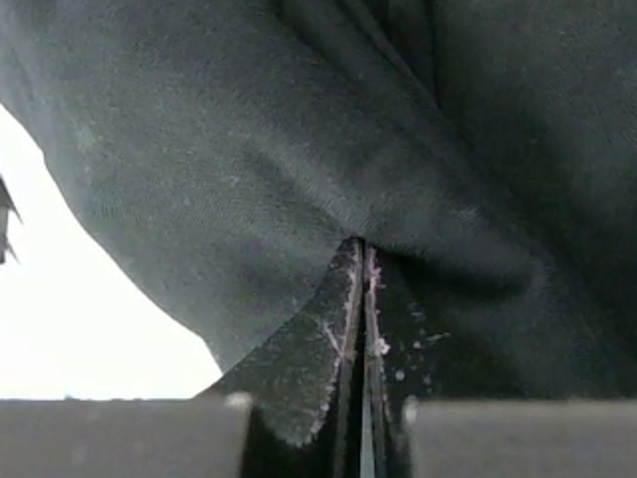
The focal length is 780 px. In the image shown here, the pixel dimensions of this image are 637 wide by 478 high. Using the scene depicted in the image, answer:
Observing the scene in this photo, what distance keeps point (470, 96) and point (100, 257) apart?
0.725ft

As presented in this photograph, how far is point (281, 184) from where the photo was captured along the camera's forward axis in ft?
0.463

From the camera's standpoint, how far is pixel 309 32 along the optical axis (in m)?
0.151

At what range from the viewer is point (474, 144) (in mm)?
146

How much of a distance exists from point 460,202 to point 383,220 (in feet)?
0.043

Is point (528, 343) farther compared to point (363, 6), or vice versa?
point (363, 6)

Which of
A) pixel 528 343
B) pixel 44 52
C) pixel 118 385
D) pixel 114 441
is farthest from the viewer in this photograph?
pixel 118 385

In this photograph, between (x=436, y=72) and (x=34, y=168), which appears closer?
(x=436, y=72)

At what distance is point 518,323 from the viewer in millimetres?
123

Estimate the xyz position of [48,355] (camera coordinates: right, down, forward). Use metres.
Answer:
(-0.137, 0.058, 0.417)

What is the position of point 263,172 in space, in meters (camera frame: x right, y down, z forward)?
(-0.010, -0.012, 0.142)

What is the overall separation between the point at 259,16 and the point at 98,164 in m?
0.055

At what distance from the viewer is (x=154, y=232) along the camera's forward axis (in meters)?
0.177

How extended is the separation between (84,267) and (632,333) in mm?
265

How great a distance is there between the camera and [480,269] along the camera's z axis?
12.5 centimetres

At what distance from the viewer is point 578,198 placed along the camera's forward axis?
13.0 cm

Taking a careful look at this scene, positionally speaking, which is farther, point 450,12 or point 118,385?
point 118,385

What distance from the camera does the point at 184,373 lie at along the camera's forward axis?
0.966ft

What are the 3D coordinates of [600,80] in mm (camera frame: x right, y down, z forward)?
(47, -26, 124)

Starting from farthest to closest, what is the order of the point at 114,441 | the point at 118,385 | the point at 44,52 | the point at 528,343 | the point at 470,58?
the point at 118,385, the point at 44,52, the point at 470,58, the point at 528,343, the point at 114,441

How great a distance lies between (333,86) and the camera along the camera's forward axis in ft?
0.453

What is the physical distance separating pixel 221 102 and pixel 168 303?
65mm

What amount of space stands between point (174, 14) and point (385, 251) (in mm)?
61
